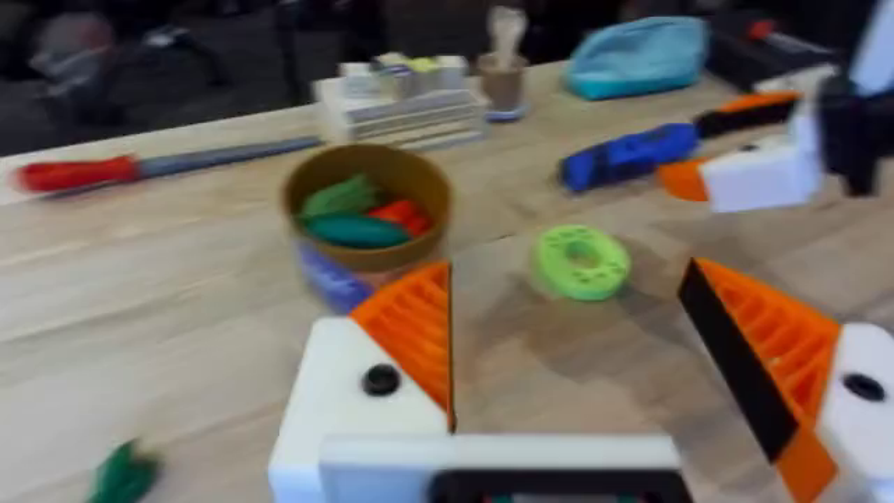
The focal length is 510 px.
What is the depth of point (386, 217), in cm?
44.4
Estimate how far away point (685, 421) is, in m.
0.41
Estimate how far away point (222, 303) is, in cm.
44.8
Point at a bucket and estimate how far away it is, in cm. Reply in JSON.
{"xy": [345, 271], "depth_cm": 38.8}
